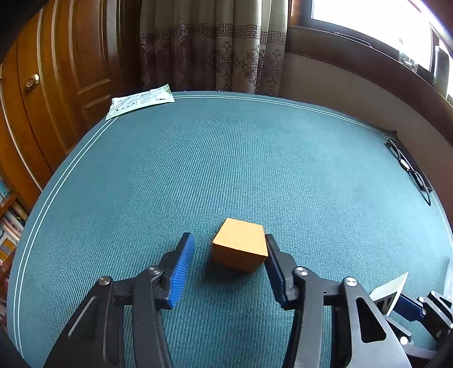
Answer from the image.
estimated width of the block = 3.3 centimetres
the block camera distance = 9.7 centimetres
